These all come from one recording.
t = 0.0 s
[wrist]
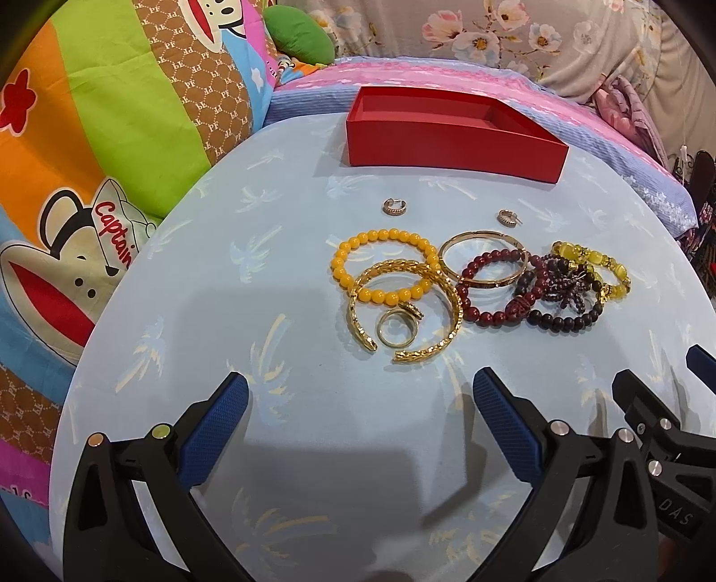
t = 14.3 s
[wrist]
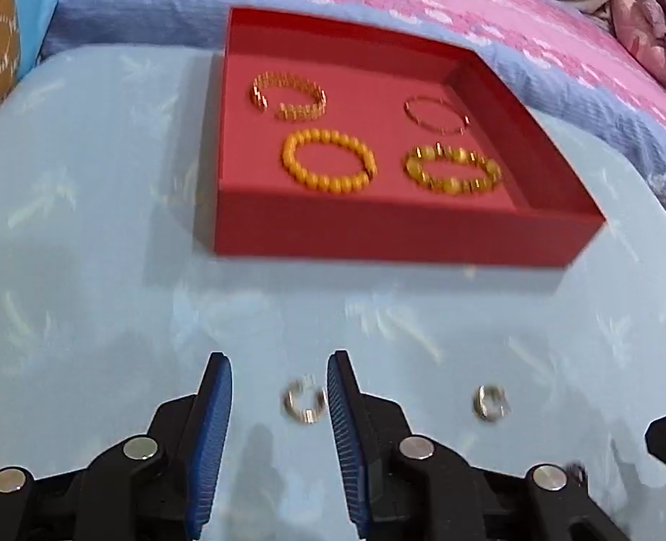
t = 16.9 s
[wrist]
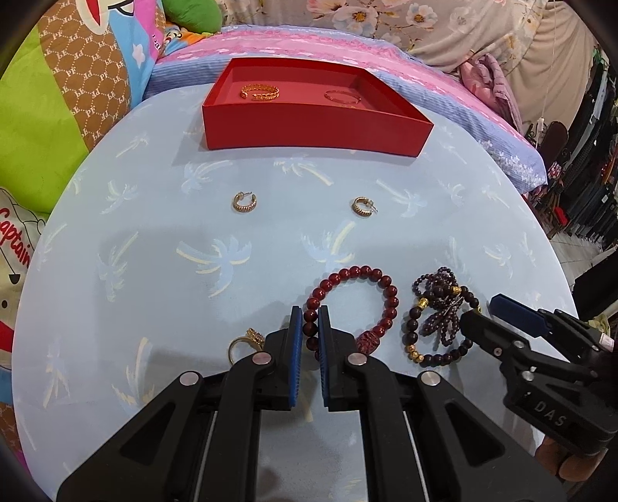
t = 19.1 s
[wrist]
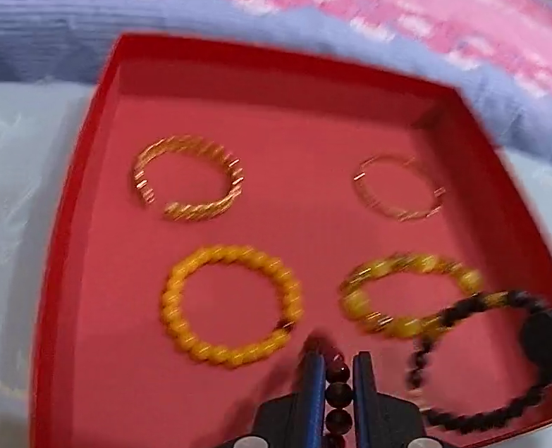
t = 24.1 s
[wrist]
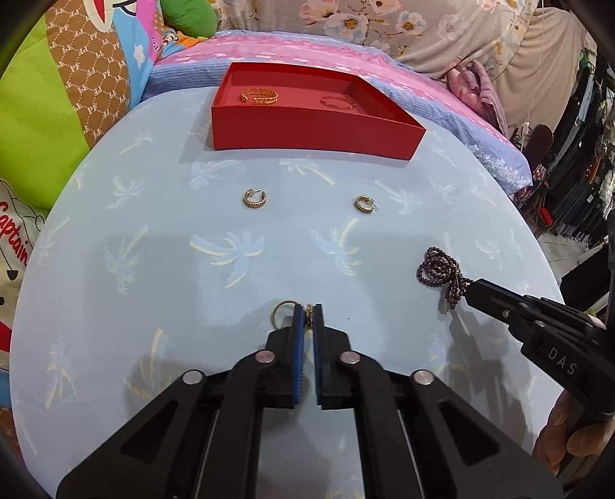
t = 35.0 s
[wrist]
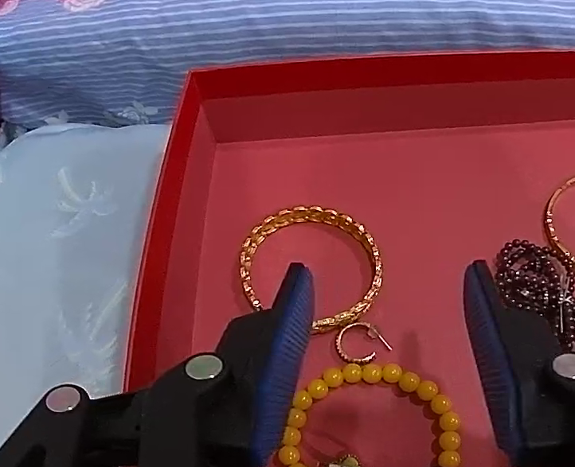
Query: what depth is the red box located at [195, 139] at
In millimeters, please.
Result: 215mm
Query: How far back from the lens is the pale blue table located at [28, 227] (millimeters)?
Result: 243mm
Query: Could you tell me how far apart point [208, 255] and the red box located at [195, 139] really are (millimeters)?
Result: 51mm
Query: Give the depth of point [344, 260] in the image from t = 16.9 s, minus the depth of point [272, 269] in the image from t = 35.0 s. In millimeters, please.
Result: -49mm
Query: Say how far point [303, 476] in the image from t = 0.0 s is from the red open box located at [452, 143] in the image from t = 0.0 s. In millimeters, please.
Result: 279mm
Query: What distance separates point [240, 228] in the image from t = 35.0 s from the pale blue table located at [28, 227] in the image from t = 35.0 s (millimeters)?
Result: 124mm
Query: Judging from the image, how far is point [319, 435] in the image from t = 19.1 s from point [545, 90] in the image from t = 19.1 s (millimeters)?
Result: 474mm
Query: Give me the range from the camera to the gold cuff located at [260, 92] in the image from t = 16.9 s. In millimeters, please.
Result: 303mm
